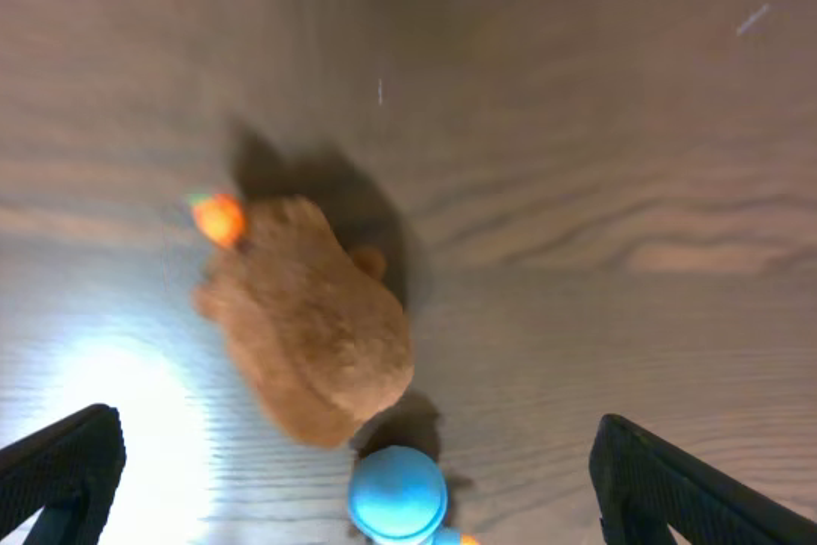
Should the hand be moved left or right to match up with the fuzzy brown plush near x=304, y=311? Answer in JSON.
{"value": "left"}
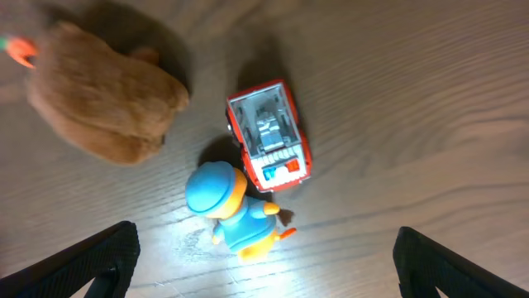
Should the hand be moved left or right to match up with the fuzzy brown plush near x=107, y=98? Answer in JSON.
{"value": "left"}
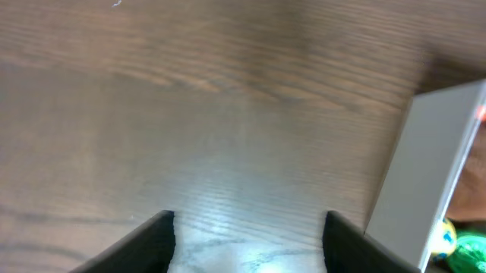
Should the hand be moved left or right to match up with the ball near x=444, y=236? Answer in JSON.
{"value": "right"}
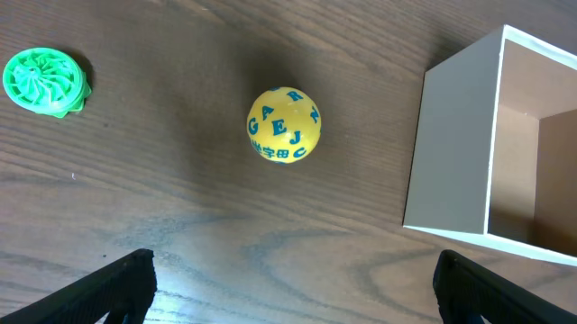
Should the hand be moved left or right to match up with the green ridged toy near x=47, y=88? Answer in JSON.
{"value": "left"}
